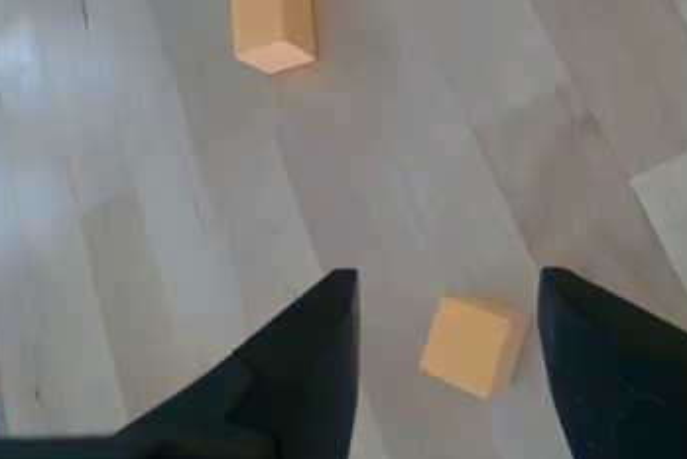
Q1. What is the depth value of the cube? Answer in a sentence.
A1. The camera sees the cube at a depth of 24.0 cm.

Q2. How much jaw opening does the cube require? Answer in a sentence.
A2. The span of the cube from edge to edge is 3.6 cm.

